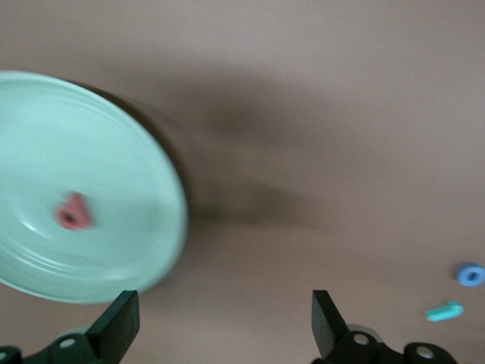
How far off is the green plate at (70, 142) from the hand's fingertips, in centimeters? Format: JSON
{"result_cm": 17.1}

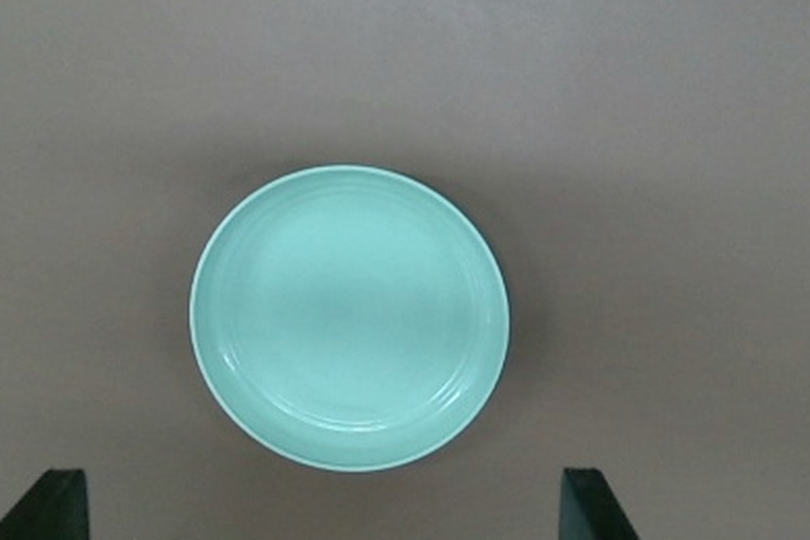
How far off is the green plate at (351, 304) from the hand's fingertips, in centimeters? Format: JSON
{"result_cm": 34.8}

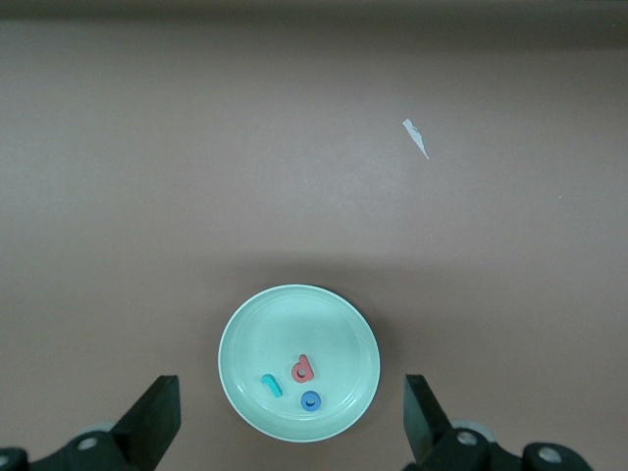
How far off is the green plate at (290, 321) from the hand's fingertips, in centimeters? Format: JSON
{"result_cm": 31.7}

